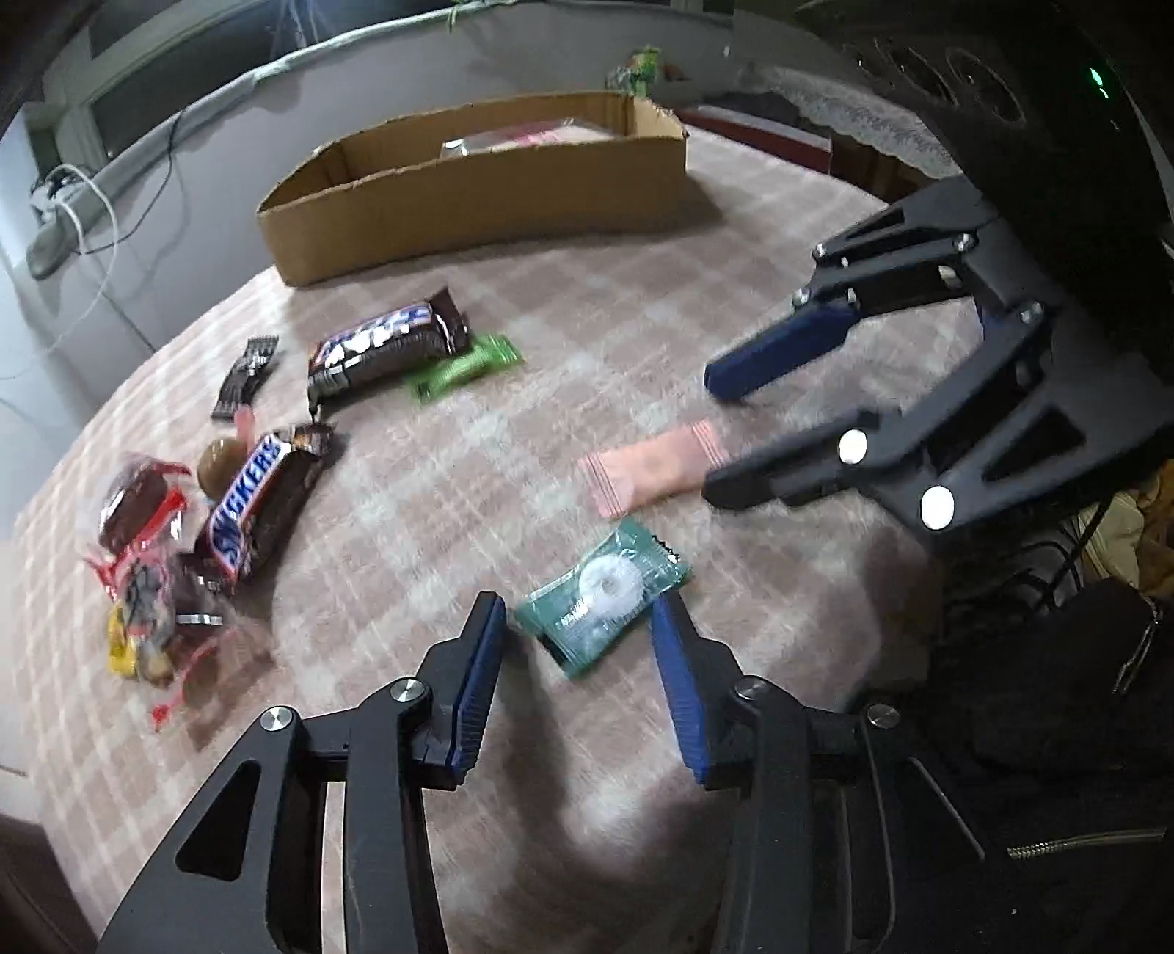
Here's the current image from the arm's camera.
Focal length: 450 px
(1) Length of the straight line joining the green wrapper at column 491, row 352 and the teal packet at column 577, row 614?
A) 0.11 metres B) 0.08 metres C) 0.06 metres D) 0.16 metres
Solution: A) 0.11 metres
(2) How far does the pink packet at column 625, row 478 sit from the round brown candy at column 221, row 459?
A) 0.06 metres B) 0.03 metres C) 0.10 metres D) 0.16 metres
Solution: D) 0.16 metres
(3) What's the depth to the round brown candy at column 221, row 459?
A) 0.14 metres B) 0.31 metres
Solution: A) 0.14 metres
(4) will need to grip the teal packet at column 577, row 614, how wide is it
A) 0.02 metres B) 0.01 metres
Solution: A) 0.02 metres
